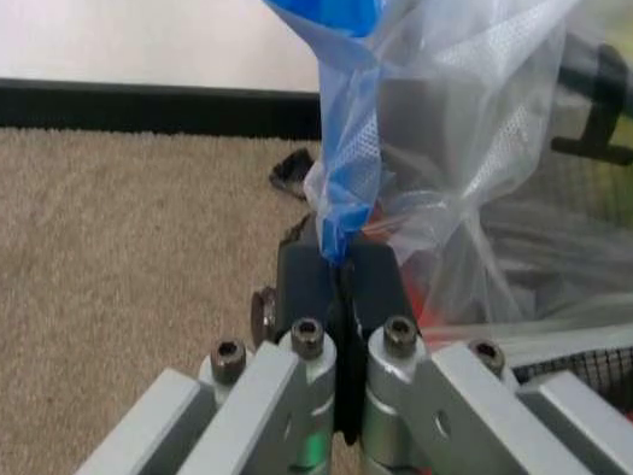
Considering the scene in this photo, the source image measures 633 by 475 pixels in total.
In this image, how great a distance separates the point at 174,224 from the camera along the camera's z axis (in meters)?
0.395

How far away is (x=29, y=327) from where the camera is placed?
0.325 m

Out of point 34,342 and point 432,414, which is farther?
point 34,342

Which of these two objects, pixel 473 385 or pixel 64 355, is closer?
pixel 473 385

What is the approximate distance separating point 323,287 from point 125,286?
305mm

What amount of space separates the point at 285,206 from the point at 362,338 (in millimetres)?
331

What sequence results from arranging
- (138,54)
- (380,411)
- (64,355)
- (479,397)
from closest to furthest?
(479,397) → (380,411) → (64,355) → (138,54)

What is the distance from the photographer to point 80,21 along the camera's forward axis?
38.6 centimetres

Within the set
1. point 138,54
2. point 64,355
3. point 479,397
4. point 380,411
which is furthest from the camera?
point 138,54

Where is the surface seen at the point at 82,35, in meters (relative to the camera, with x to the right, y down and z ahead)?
(-0.248, -0.160, 0.394)

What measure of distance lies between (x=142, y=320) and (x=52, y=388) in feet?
0.258

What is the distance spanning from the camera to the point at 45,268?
35.5 cm

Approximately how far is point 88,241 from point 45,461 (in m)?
0.159

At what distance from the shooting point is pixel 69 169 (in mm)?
421

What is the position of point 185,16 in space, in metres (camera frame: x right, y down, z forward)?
(-0.136, -0.171, 0.391)

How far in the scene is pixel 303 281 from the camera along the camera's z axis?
0.365 ft

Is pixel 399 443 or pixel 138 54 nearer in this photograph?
pixel 399 443

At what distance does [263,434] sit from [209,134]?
16.87 inches

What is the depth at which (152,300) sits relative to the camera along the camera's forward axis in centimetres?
35.0

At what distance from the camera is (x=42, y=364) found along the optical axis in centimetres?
31.0

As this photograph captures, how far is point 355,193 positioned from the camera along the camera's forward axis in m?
0.115

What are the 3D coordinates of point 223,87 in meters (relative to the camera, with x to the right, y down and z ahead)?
(-0.107, -0.128, 0.438)

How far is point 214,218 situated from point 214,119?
4.01 inches
